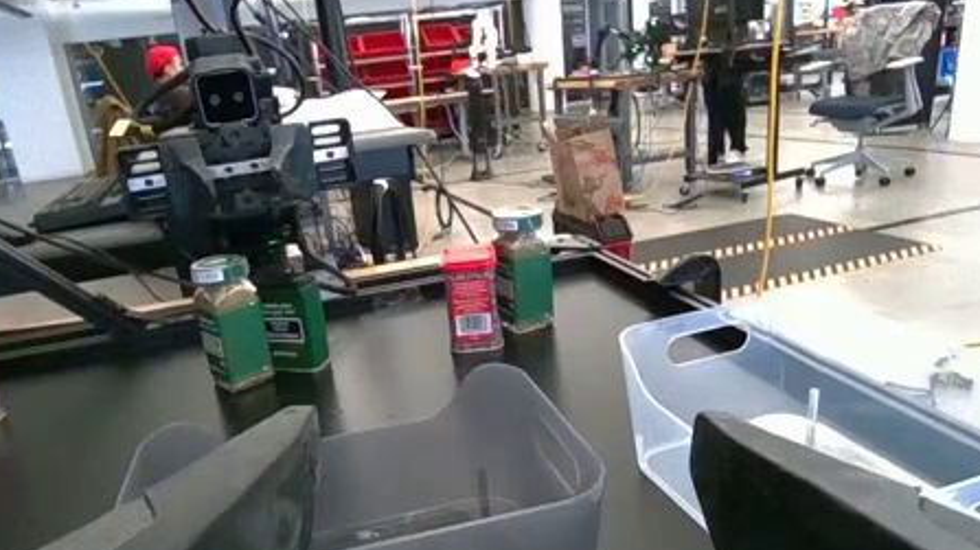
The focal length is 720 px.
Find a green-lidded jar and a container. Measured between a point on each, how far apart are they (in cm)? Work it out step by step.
Green-lidded jar: pixel (226, 296), depth ~ 58.3 cm
Container: pixel (956, 428), depth ~ 39.0 cm
Difference across the image ~ 46.6 cm
Depth difference = 58.3 - 39.0 = 19.3 cm
Straight-line distance = sqrt(difference across the image**2 + depth difference**2) = sqrt(46.6**2 + 19.3**2) = 50.4 cm
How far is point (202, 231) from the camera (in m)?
0.64
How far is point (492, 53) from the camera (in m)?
4.43
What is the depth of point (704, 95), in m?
4.20
